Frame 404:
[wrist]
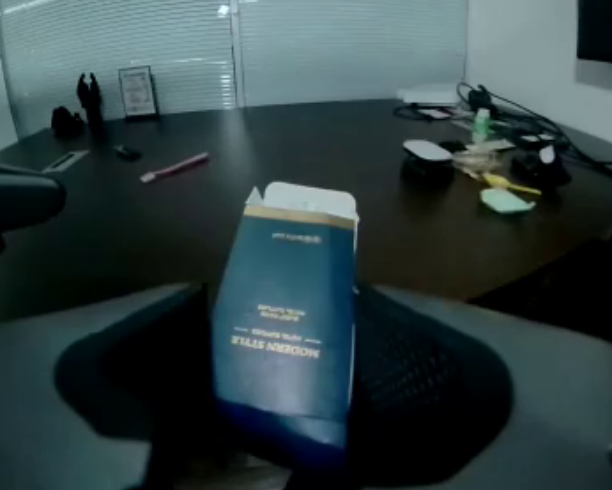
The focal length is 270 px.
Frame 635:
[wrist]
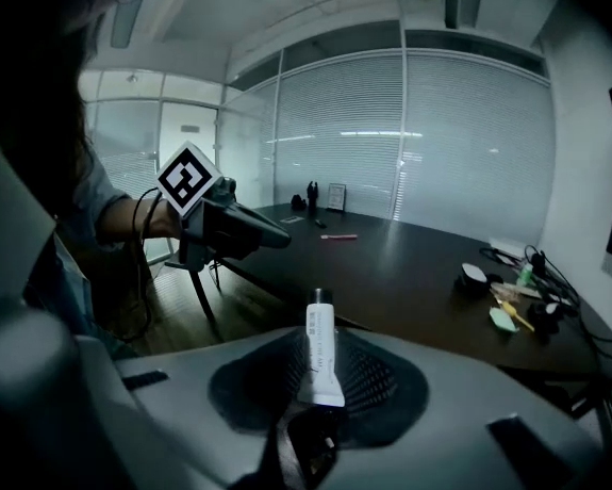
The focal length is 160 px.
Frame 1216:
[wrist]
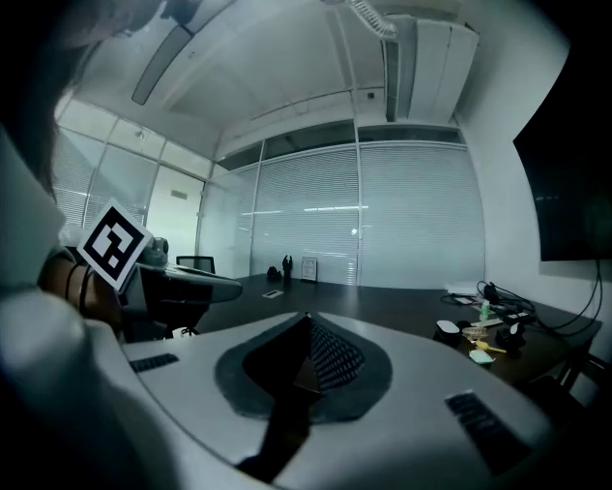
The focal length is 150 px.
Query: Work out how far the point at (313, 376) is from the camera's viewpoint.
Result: 30.6 centimetres
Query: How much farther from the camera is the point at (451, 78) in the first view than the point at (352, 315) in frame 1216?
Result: 55.3 centimetres
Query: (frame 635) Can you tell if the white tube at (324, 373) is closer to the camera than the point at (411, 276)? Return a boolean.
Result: True
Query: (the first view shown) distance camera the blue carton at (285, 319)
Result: 9.8 centimetres
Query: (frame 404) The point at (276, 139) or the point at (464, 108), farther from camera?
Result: The point at (464, 108)
